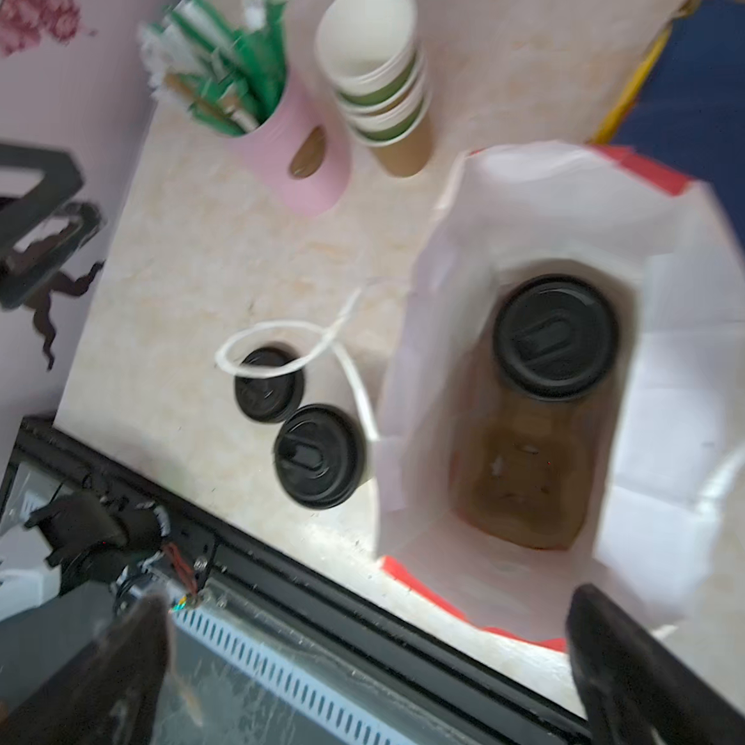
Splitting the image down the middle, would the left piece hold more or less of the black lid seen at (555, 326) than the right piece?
less
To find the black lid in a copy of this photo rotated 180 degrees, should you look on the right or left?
left
